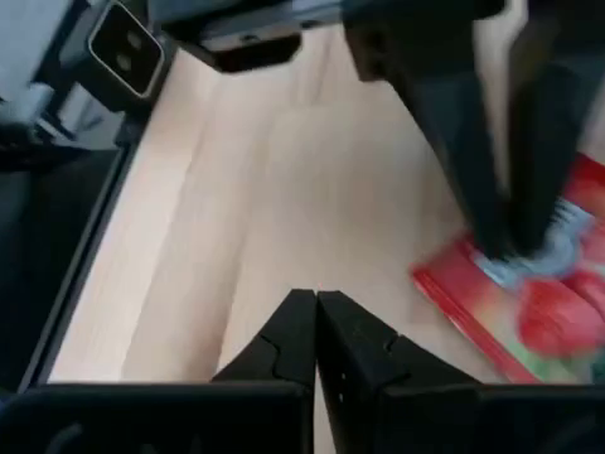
Relative to the camera, the packet located at x=581, y=296 sits at a depth of 111 mm.
From the point at x=507, y=265 to the packet located at x=581, y=296 it is 19 mm.
The depth of the point at x=429, y=294 is 128 mm.
In the real scene, the point at x=209, y=315 and the point at x=102, y=215 are separated by 103 mm, point to point.
From the lens, the point at x=209, y=315 is about 159 mm away.
The photo places the point at x=507, y=265 at a depth of 122 mm.
